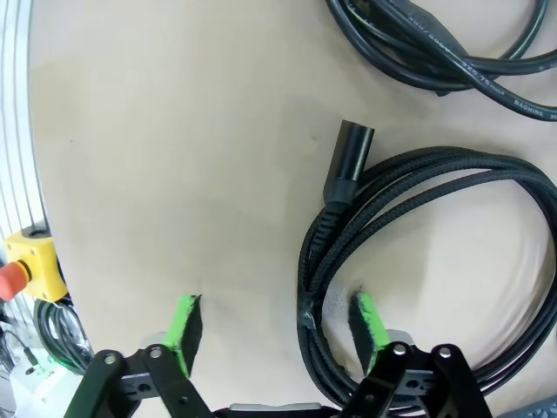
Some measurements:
pixel (185,387) z distance from camera ... 8.2 centimeters
pixel (342,171) distance to camera ... 11.6 centimeters
pixel (297,33) vs pixel (112,339) farther ... pixel (112,339)
